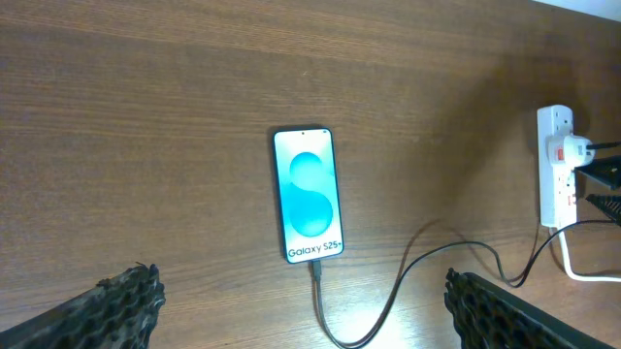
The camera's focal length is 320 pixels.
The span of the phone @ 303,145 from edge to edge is 7.4 centimetres.
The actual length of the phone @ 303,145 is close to 15.6 centimetres.
